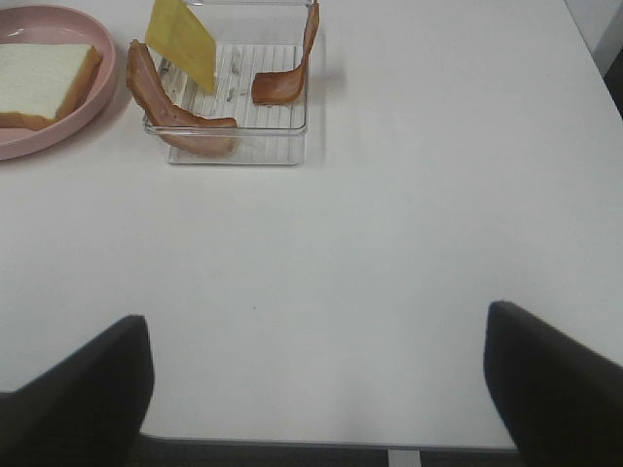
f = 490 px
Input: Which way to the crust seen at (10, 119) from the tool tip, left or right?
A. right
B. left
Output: B
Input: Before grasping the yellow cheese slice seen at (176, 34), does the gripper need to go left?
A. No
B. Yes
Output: B
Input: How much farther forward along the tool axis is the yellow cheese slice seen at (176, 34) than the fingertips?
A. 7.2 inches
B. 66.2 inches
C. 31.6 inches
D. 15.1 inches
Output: D
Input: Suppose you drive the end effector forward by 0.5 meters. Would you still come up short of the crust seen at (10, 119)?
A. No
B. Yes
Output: A
